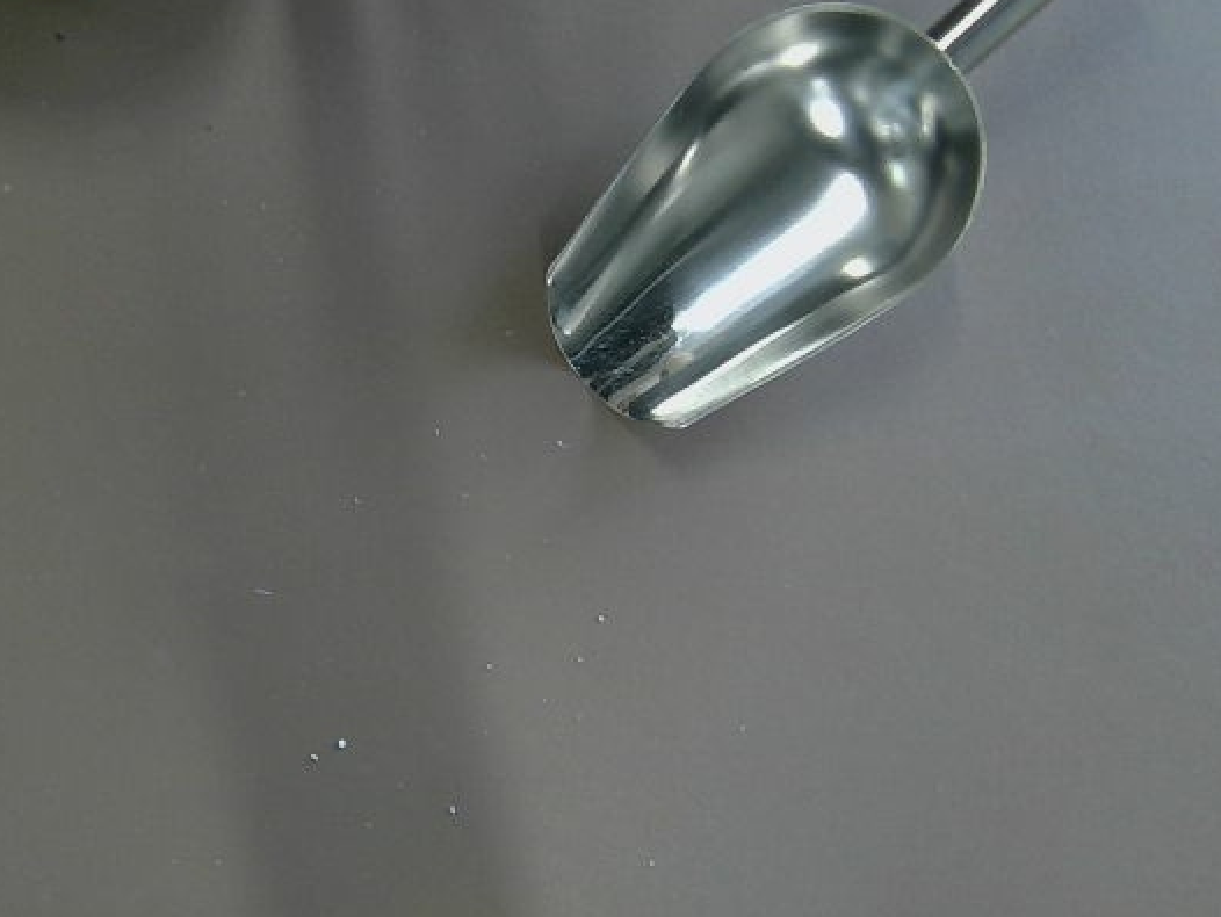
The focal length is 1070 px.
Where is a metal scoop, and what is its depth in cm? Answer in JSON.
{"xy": [774, 205], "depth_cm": 34.5}
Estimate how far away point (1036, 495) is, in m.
0.363
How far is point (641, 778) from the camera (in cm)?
37.3
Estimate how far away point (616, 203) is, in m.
0.347
